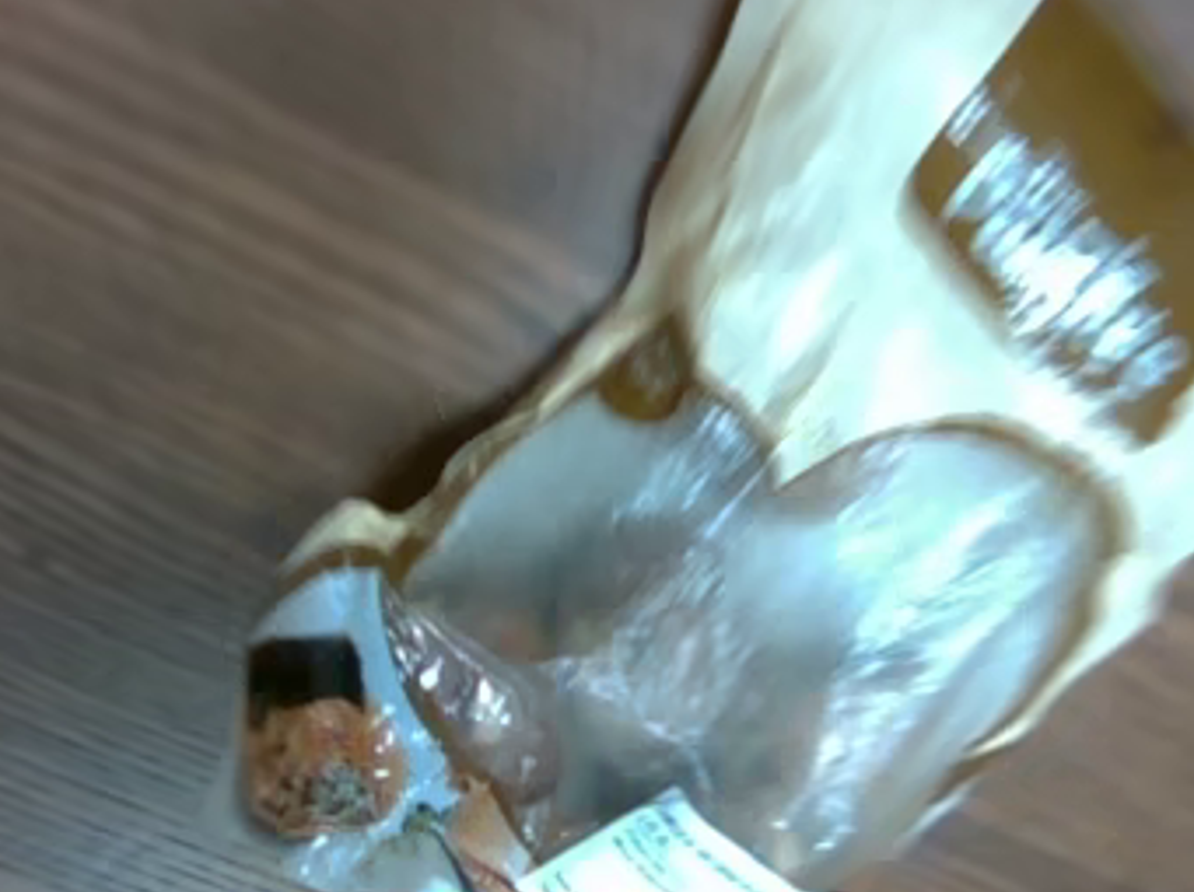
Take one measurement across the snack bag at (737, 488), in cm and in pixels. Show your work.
True size ~ 21.7 cm
Edges: (300, 880), (1168, 102)
Size in pixels = sqrt((1168 - 300)**2 + (880 - 102)**2) = 1166 px
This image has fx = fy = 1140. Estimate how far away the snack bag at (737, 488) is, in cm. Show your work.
Distance = focal length * true size / size in pixels = 1140 * 21.7 / 1166 = 21.2 cm
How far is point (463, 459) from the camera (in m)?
0.202
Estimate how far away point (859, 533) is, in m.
0.204
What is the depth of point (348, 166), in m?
0.210
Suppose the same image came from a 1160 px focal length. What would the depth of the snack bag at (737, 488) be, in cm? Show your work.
Distance = focal length * true size / size in pixels = 1160 * 21.7 / 1166 = 21.6 cm
